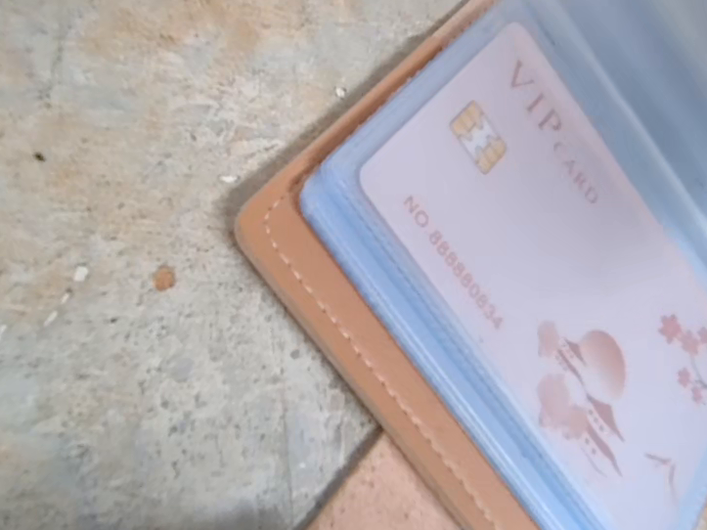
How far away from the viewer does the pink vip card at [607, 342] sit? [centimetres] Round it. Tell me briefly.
Measured from the camera, the pink vip card at [607, 342] is 13 cm away.
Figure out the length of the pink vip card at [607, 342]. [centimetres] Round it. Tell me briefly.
The span of the pink vip card at [607, 342] along its longest direction is 9 cm.
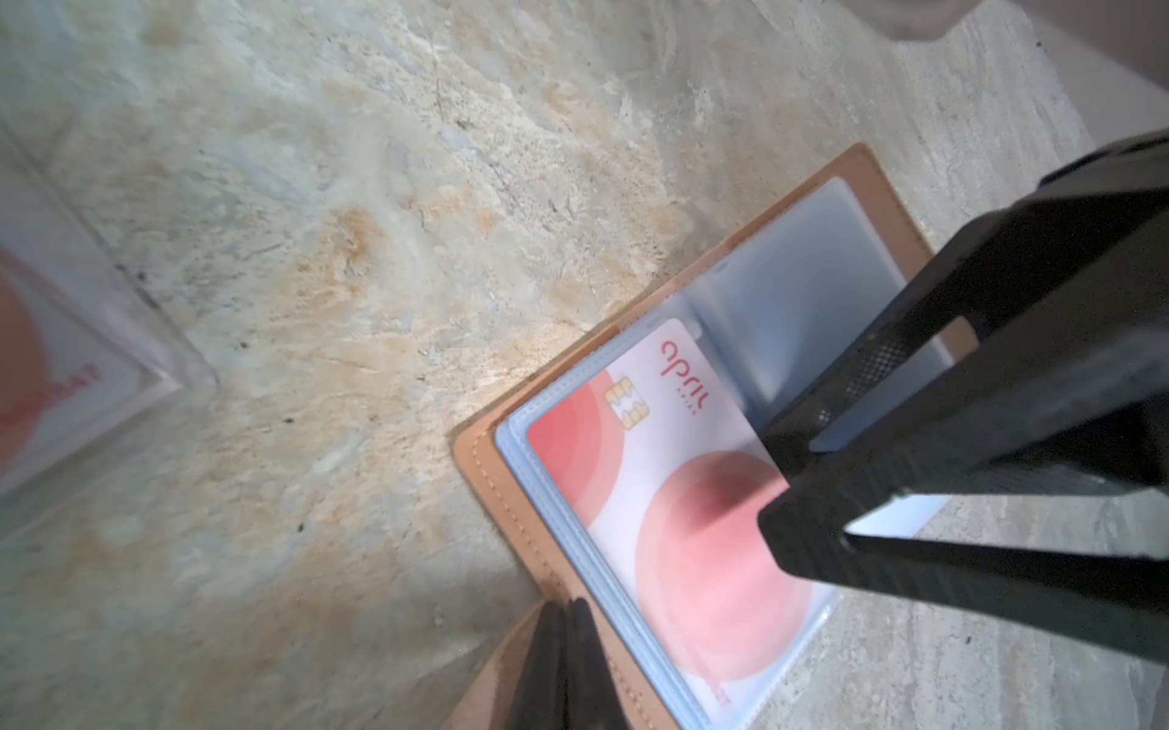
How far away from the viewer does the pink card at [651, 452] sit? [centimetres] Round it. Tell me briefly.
Measured from the camera, the pink card at [651, 452] is 11 cm away.
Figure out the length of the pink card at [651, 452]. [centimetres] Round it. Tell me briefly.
The span of the pink card at [651, 452] along its longest direction is 9 cm.
